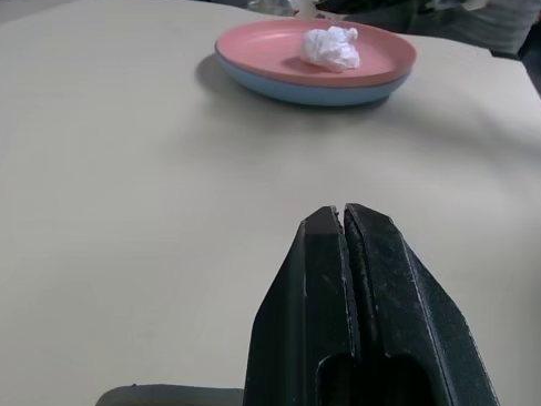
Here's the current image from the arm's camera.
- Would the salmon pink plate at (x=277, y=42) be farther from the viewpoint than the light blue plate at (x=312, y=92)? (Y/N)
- Y
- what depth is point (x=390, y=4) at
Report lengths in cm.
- The depth is 30.7 cm.
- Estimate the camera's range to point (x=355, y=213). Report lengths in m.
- It's 0.084 m away.
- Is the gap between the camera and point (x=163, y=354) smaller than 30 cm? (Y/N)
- Y
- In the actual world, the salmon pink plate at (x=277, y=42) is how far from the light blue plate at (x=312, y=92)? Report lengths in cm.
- My estimate is 14.5 cm.
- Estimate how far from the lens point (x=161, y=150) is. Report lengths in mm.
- Point (x=161, y=150) sits about 304 mm away.
